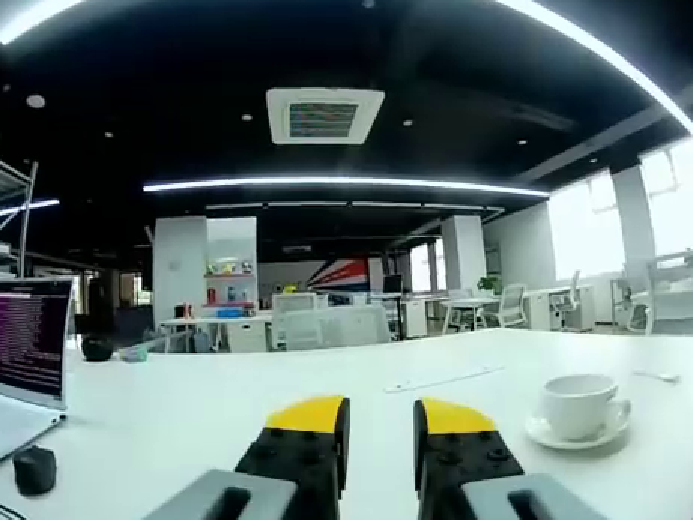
Pixel <363, 151> — depth?
It's roughly 3.61m from the lens.

Which would the camera see as farther away: pixel <460, 293> or pixel <423, 18>?
Pixel <460, 293> is farther.

In this picture, how far from the camera is pixel <475, 84>?
About 2.37m.

